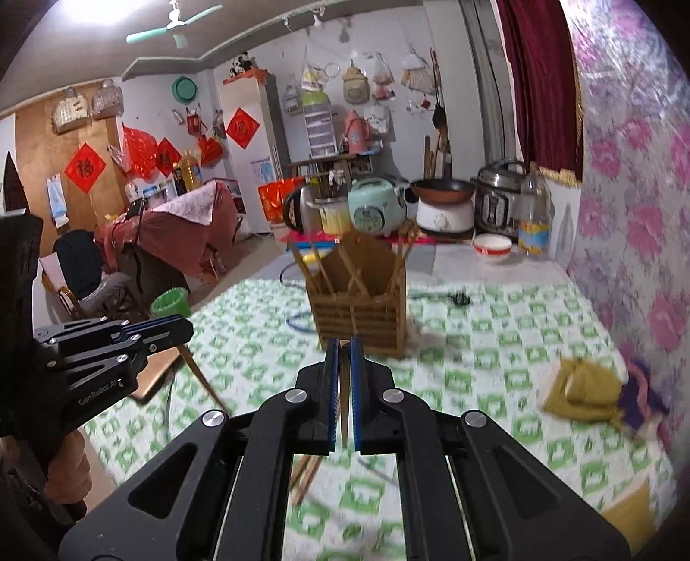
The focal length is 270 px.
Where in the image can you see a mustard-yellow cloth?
(578, 389)

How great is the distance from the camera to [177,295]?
1.438 metres

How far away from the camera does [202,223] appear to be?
169.8 centimetres

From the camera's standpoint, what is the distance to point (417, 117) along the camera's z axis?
2028mm

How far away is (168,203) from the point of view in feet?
4.686

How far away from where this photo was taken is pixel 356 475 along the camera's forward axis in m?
0.236

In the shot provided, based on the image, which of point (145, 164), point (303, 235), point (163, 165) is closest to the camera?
point (303, 235)

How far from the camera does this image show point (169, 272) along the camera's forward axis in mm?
1910

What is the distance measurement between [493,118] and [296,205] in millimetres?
1845

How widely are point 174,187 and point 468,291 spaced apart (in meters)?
2.014

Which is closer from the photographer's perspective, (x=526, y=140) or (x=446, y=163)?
(x=526, y=140)

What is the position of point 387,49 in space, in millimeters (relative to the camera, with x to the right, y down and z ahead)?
(375, -2049, 1733)

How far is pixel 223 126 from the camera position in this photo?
2.447 meters

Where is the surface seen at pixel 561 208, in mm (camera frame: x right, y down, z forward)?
(741, -232, 665)

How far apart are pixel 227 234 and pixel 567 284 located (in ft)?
7.374

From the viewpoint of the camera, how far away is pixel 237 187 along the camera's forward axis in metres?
2.802

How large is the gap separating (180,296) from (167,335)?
1.545 metres

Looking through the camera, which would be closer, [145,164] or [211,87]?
[145,164]
